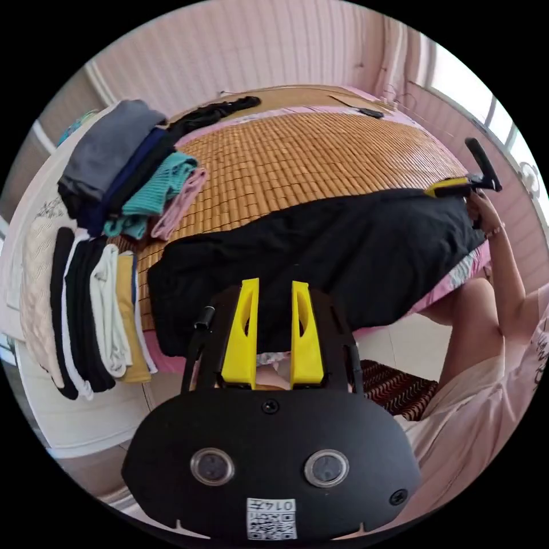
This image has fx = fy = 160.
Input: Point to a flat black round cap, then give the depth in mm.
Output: I can't tell, because I don't see any flat black round cap.
Input: Determine the distance from the black pants near (320, 251) to point (260, 178). No need to be exact. Tell me briefly.
Output: Estimated: 278 mm.
